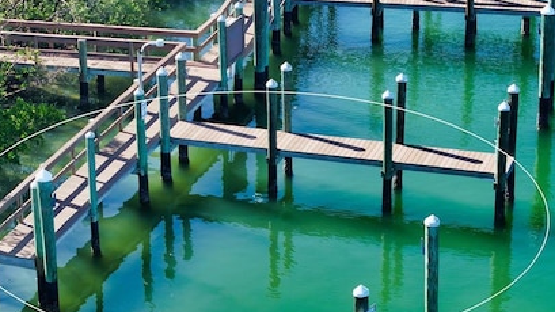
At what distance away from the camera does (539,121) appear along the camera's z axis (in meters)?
35.0

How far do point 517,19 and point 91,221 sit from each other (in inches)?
688

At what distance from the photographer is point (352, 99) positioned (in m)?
37.1

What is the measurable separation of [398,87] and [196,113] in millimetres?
6238

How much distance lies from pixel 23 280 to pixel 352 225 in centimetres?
695

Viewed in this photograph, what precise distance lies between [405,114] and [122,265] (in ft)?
23.9

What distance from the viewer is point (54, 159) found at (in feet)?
94.9

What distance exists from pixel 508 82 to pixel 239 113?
7.12m

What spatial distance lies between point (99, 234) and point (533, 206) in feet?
30.1

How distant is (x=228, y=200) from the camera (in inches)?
1280

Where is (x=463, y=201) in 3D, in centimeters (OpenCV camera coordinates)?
(399, 97, 3181)

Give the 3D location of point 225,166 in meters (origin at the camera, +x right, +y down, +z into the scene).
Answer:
(-1.18, 0.23, 34.08)

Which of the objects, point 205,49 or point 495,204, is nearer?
point 495,204

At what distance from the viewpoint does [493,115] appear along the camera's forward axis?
36.1m

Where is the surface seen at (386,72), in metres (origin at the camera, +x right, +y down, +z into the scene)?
(2.86, -2.20, 39.14)

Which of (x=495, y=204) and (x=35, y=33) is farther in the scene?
(x=35, y=33)

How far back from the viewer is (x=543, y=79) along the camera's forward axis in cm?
3463

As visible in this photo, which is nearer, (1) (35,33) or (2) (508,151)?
(2) (508,151)

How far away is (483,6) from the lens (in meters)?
39.8

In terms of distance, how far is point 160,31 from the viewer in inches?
1390

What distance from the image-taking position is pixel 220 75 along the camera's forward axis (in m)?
35.2
